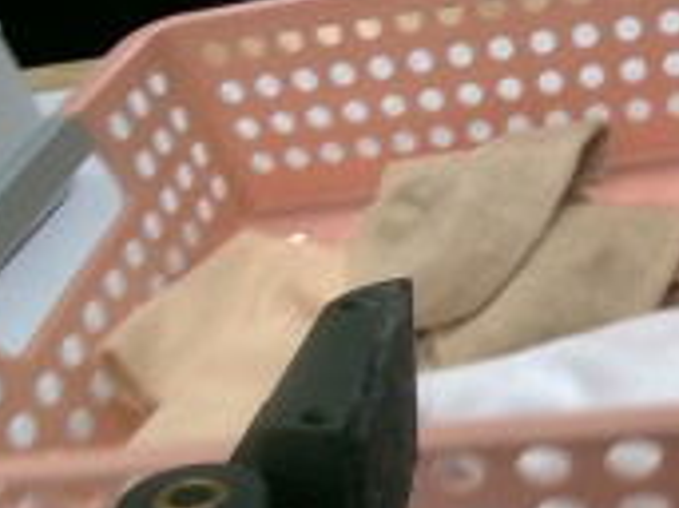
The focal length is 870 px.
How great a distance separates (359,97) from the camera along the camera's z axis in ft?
1.086

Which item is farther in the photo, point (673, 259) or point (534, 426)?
point (673, 259)

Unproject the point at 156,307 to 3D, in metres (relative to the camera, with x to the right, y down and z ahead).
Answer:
(-0.057, 0.018, 0.298)

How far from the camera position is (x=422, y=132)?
33.2 cm

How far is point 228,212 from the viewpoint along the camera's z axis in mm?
357

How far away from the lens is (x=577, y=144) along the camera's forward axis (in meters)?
0.259

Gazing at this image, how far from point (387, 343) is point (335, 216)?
0.260 meters

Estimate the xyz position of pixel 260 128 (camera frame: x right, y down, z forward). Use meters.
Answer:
(-0.029, -0.048, 0.350)

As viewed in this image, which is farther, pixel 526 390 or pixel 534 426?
pixel 526 390

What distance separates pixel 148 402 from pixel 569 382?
13.7cm

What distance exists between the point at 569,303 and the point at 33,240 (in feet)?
0.895

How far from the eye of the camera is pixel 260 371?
0.852ft

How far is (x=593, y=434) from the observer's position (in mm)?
127

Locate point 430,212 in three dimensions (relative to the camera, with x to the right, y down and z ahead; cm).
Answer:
(2.8, -1.2, 26.0)

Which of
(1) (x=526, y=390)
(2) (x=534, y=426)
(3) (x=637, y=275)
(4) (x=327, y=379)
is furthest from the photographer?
(3) (x=637, y=275)

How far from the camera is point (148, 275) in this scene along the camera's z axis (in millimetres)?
309

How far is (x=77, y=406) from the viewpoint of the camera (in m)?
0.268

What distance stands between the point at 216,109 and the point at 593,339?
0.196m

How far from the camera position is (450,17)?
1.001 feet

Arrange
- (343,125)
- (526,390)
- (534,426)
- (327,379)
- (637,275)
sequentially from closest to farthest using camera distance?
1. (327,379)
2. (534,426)
3. (526,390)
4. (637,275)
5. (343,125)

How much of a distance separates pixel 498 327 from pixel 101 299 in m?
0.126

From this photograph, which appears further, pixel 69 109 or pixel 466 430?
pixel 69 109

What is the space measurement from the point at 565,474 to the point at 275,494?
79mm
